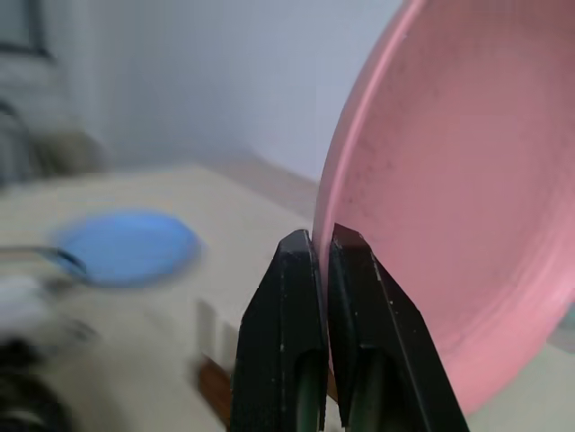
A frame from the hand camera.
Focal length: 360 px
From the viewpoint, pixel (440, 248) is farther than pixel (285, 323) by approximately 73 millimeters.
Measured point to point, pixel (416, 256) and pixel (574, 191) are 102 millimeters apart.
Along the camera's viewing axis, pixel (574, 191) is 166 millimeters out.
